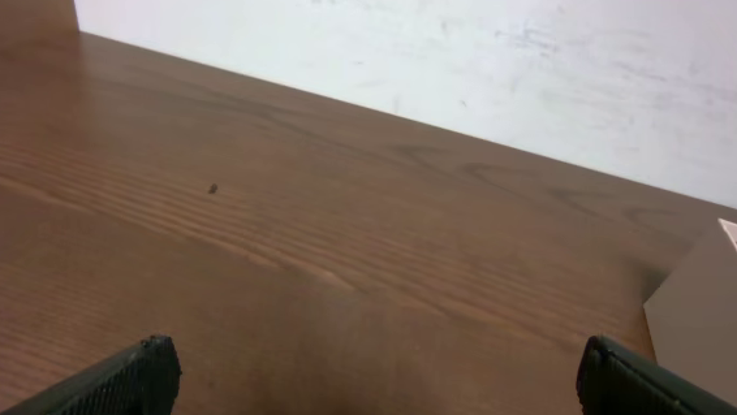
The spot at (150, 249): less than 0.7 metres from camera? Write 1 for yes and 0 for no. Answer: 1
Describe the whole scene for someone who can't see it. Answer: A brown wood-grain surface fills most of the view, with a white, slightly marked area behind it. Two dark gripper fingers reach in from the bottom corners, and part of a pale, flat-sided object shows at the right edge. The middle of the surface is empty apart from a small dark speck.
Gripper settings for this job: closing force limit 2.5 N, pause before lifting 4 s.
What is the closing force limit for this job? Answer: The closing force limit is 2.5 N.
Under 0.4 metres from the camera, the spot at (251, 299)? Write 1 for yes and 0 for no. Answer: 1
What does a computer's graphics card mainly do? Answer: It mainly produces the images that are shown on the screen.
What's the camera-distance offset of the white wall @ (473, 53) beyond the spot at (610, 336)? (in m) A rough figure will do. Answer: 0.21 metres
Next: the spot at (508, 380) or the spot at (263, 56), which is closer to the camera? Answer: the spot at (508, 380)
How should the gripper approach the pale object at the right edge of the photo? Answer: Move the camera to bring the whole object into view first, then close the fingers on it gently.
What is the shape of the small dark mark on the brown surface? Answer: A tiny speck, roughly oval
